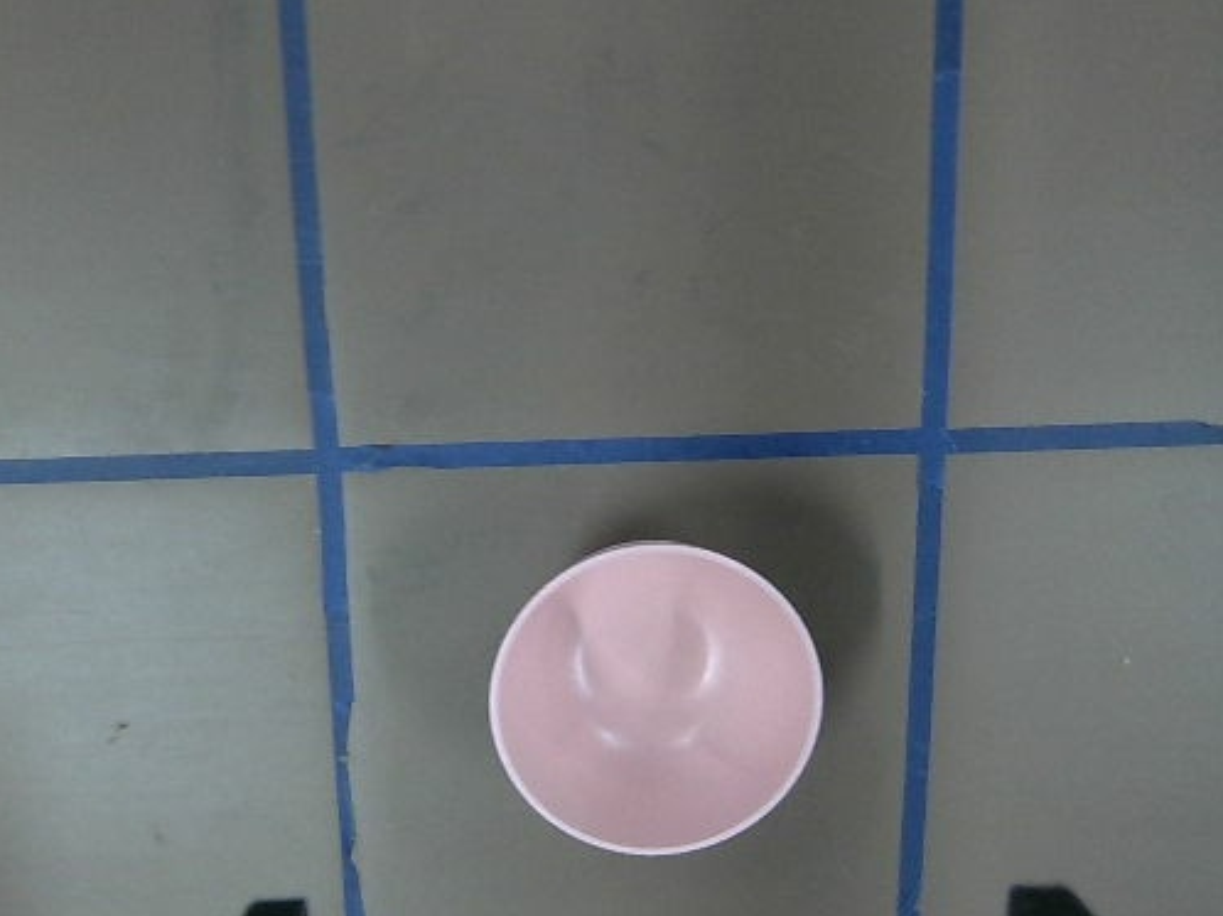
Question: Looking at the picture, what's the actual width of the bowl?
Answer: It measures about 12.0 cm.

